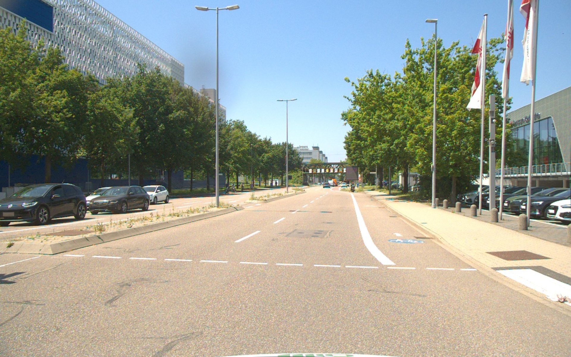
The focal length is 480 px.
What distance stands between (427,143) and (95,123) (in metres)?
28.4

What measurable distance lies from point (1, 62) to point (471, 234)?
31903 millimetres

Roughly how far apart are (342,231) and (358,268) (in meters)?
6.96

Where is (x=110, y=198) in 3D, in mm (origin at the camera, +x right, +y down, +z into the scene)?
(-9373, 1119, 25020)

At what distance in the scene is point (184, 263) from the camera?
890cm

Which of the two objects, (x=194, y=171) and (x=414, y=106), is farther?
(x=194, y=171)

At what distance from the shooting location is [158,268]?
27.5 ft

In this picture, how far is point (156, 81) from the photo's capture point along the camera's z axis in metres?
64.1

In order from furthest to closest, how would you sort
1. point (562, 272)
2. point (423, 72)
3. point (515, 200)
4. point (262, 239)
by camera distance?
1. point (423, 72)
2. point (515, 200)
3. point (262, 239)
4. point (562, 272)

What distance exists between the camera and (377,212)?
2641 cm

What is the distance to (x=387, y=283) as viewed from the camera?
746 cm

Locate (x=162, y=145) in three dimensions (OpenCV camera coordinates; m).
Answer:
(-15.95, -3.65, 60.21)

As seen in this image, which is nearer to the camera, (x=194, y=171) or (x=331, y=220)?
(x=331, y=220)

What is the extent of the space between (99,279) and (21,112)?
31.3m

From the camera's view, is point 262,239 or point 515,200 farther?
point 515,200

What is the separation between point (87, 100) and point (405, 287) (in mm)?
42236

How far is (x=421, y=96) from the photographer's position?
3525 centimetres

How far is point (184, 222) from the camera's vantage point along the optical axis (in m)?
17.1

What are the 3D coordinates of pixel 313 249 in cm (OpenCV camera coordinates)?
(55, 163, 1112)

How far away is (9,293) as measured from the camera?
6381 mm

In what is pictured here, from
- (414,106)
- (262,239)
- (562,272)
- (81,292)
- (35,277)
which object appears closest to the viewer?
(81,292)

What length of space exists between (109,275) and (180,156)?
57001mm

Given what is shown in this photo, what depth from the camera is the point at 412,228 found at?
1716 cm
